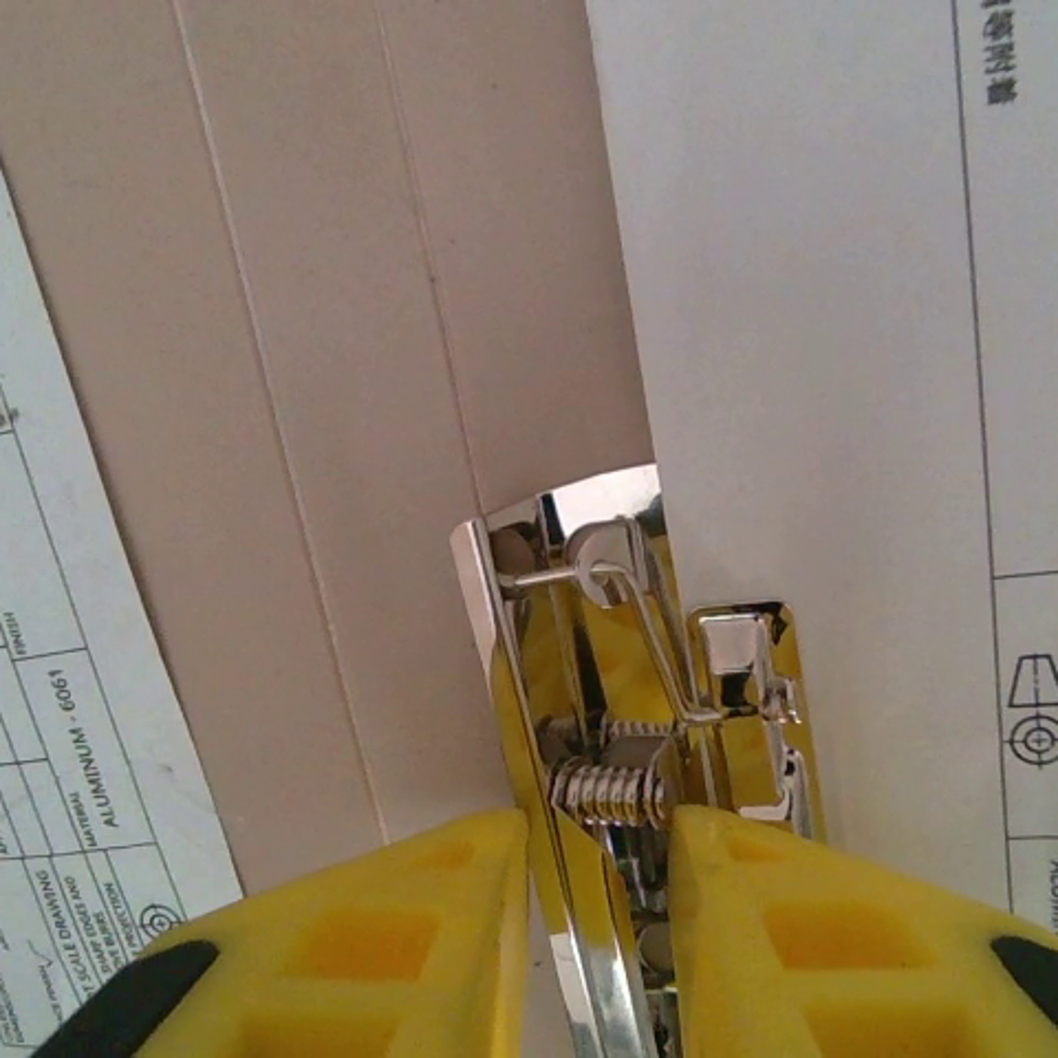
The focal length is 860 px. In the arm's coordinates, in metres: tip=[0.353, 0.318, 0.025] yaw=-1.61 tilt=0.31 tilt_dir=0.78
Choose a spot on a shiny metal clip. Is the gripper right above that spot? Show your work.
Shiny metal clip: at (624, 706)
Spot straight below the gripper: (603, 845)
Gap right in the image ≈ 0.001 m
Gap up in the image ≈ 0.015 m
Image right, in the arm's axes = (cos(yaw), sin(yaw)) = (cos(-1.61), sin(-1.61)) = (-0.039, -0.999)
Image up, in the arm's axes = (-sin(yaw), cos(yaw)) = (0.999, -0.039)
Move = gap right × image right + gap up × image up = 0.001 × (-0.039, -0.999) + 0.015 × (0.999, -0.039) = (0.015, -0.002) m
New position = tip + move = (0.353, 0.318) + (0.015, -0.002) = (0.368, 0.316) m
Length of the move = √(0.015² + (-0.002)²) = 0.015 m
Lined up (within 0.02 m)? 0.015 < 0.02, so yes
